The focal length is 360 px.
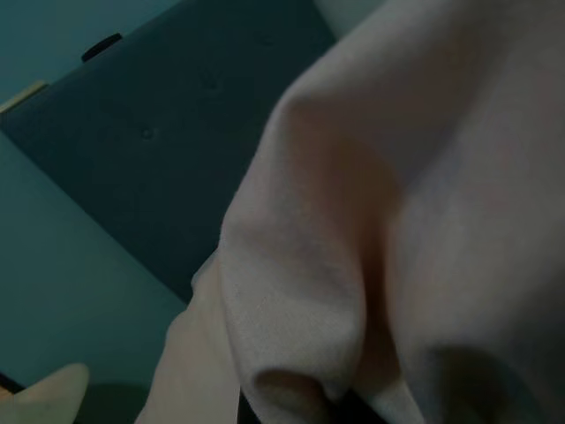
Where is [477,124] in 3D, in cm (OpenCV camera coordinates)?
(3.7, -1.6, 6.7)

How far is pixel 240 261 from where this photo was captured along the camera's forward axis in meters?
0.070

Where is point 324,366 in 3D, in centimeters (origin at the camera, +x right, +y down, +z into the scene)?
(0.7, 2.8, 6.4)

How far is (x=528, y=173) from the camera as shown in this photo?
0.061 meters

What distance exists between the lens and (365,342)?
0.067 m

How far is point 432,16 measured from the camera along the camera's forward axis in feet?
0.215

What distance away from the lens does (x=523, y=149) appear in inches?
2.42

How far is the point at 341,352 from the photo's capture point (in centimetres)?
6.5

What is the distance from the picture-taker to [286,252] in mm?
68

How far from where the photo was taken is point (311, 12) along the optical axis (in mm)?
1001

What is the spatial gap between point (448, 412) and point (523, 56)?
0.213 feet

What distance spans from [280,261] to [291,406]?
2.7 cm

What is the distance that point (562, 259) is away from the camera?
0.057 meters

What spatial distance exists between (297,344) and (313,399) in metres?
0.011

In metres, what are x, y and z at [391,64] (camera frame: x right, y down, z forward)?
(0.021, -0.028, 0.069)

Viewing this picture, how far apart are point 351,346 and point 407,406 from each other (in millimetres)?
16

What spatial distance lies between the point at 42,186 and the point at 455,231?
2.884 ft
